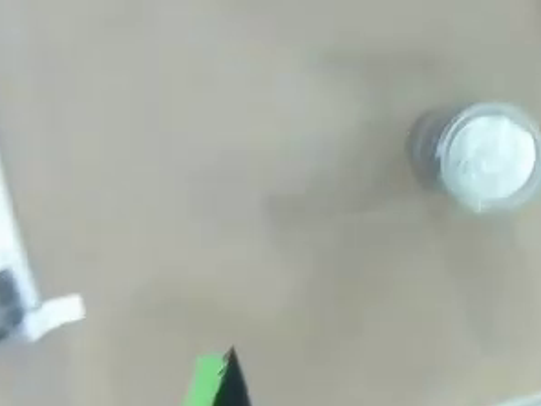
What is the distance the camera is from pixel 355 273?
0.466m

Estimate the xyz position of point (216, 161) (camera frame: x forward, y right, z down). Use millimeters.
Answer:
(463, -38, -28)

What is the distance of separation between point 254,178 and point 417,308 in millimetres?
150

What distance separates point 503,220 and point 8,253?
1.206 ft

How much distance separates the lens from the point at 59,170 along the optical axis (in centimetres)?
47.3

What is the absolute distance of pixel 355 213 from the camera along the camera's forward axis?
1.508 ft

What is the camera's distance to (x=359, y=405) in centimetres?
48.0

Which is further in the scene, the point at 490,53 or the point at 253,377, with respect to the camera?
the point at 253,377

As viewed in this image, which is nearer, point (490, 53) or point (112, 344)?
point (490, 53)

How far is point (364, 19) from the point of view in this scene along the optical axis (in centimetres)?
44.1

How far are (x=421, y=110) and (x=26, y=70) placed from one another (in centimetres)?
29.0

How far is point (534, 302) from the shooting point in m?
0.459

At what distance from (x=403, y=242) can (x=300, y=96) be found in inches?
4.95

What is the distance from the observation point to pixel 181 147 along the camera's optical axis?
46.3 centimetres

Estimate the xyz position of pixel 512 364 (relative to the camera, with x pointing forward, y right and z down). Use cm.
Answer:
(46.7, 18.0, 12.6)

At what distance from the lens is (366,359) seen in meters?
0.474

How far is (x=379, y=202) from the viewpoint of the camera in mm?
457

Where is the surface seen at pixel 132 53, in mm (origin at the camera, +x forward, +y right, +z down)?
(458, -101, -104)

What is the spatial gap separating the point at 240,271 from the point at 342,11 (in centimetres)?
19.6

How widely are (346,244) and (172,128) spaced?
0.147 metres
